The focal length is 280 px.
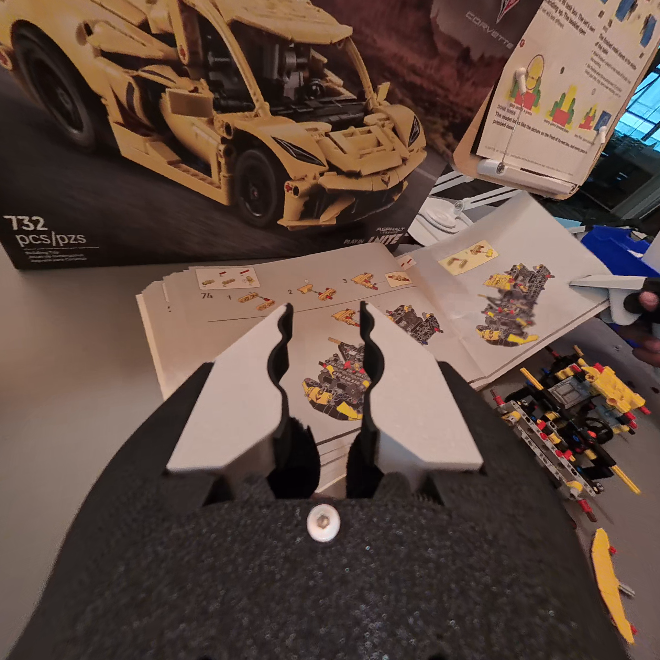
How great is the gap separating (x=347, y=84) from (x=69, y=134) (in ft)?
0.590

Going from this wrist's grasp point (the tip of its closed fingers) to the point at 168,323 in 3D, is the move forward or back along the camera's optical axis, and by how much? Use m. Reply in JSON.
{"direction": "forward", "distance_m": 0.061}

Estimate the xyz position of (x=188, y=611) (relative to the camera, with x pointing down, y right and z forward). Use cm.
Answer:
(4.1, -2.1, 4.0)

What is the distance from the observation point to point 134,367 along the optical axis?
18.8 centimetres

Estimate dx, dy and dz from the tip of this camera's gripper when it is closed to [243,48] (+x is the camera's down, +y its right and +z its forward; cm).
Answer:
(-15.1, -5.0, 1.0)

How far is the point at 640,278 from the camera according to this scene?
32.2 cm

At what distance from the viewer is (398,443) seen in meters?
0.067

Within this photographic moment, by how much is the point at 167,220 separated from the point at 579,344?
559 mm

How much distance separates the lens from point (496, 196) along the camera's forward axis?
504mm

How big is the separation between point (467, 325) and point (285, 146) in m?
0.273

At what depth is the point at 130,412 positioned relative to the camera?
0.171 meters

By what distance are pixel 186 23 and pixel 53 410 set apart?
0.223 metres

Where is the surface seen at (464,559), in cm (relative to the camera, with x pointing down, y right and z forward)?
(3.8, 2.2, 4.5)

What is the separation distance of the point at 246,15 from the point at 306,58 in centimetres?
4.1

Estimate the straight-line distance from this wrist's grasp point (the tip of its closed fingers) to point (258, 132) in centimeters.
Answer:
14.6

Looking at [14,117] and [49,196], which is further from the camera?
[49,196]

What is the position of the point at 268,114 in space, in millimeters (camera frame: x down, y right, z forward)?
(-151, -43, 194)

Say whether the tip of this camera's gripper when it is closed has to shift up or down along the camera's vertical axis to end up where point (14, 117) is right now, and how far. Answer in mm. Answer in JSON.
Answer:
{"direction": "up", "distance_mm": 95}

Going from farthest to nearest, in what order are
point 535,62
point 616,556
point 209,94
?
point 535,62, point 616,556, point 209,94

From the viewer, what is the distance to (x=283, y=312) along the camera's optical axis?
0.401 ft

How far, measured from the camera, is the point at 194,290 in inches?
9.41

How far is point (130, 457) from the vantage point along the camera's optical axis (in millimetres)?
64

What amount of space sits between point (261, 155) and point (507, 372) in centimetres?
33.5

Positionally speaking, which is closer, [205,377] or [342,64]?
[205,377]

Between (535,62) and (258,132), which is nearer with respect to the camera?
(258,132)

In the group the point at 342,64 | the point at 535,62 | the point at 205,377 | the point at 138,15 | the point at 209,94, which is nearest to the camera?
the point at 205,377

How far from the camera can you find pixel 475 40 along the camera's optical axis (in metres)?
0.222
